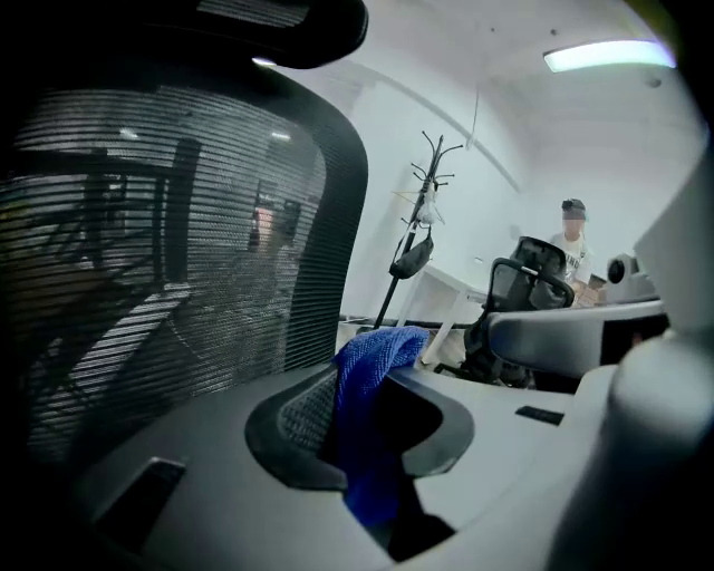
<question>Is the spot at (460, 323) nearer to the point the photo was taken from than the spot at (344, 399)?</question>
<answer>No.</answer>
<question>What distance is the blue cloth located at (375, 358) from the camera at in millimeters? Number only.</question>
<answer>83</answer>
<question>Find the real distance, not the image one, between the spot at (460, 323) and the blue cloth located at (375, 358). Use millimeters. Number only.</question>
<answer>2617</answer>
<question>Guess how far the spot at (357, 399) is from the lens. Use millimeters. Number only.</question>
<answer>78</answer>
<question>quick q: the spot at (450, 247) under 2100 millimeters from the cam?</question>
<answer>Yes.</answer>
